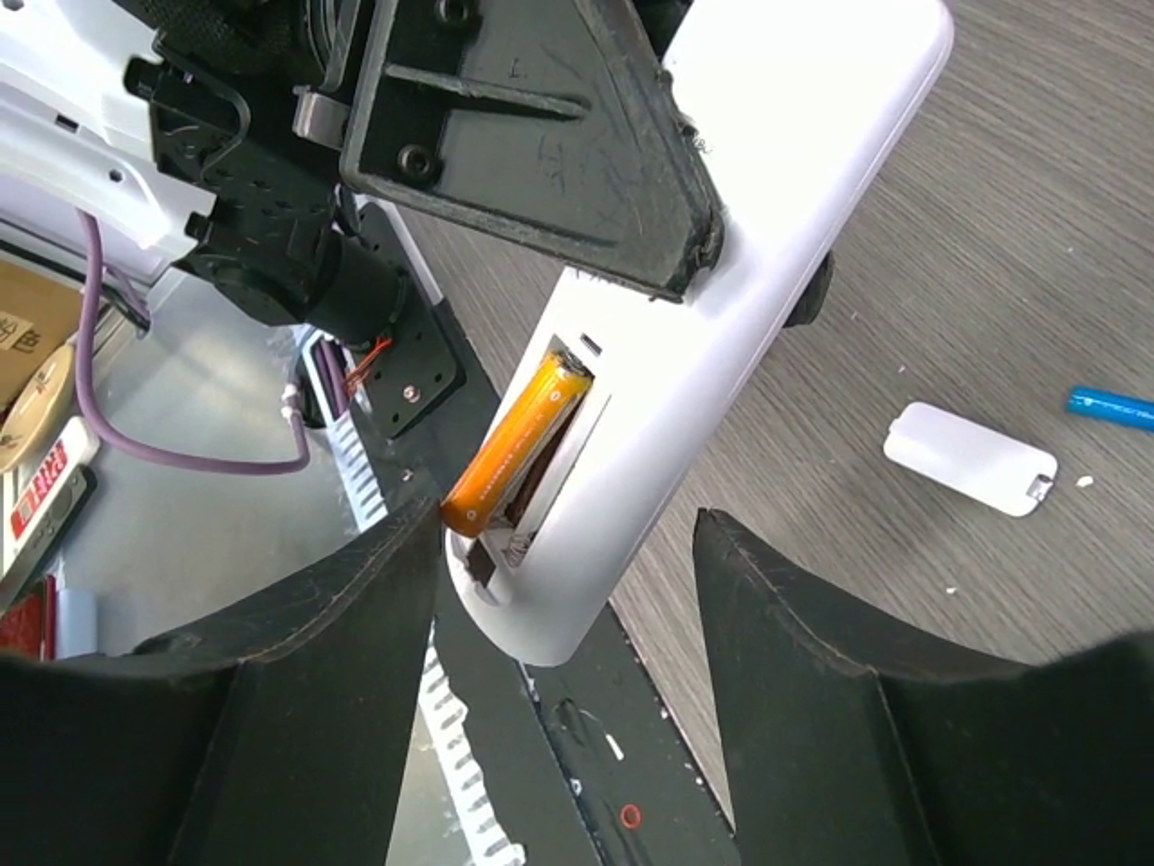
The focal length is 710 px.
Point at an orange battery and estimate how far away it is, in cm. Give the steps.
Position in the image: (559, 383)
Edge pixels: (453, 527), (575, 362)
Apparent span = √((575 - 453)² + (527 - 362)²) = 205 px
Actual span ≈ 4.1 cm
Distance = focal length · actual span / apparent span = 710 · 4.1 / 205 = 14.2 cm
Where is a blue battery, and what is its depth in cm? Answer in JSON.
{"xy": [1088, 401], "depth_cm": 25.5}
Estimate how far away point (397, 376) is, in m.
0.463
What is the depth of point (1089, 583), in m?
0.248
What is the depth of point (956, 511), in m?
0.276
